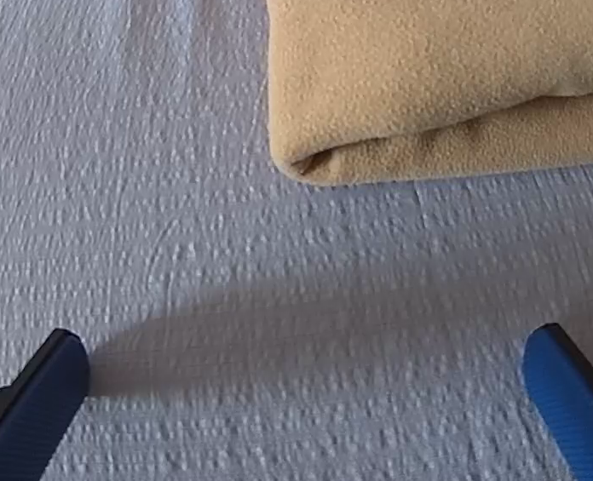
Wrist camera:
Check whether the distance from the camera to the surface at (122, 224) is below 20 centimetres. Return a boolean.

True

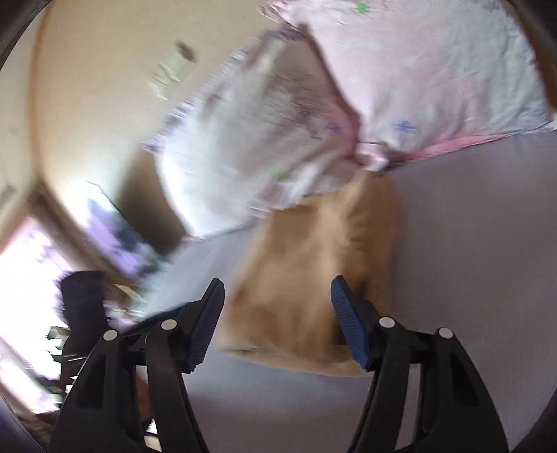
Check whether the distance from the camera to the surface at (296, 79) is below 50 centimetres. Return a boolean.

True

